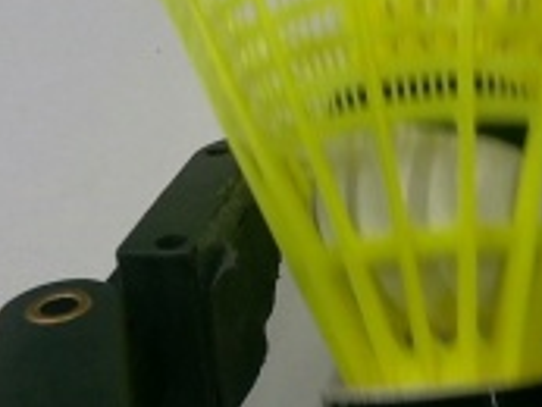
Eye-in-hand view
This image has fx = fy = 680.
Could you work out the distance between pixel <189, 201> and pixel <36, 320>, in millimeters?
23 millimeters
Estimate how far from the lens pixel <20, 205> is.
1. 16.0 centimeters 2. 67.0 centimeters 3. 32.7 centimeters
1. 16.0 centimeters
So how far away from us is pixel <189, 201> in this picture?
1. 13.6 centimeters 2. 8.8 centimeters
2. 8.8 centimeters
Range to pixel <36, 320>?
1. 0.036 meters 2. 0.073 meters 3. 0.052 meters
2. 0.073 meters
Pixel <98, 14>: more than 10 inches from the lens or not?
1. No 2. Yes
1. No
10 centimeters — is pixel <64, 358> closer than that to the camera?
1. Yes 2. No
1. Yes
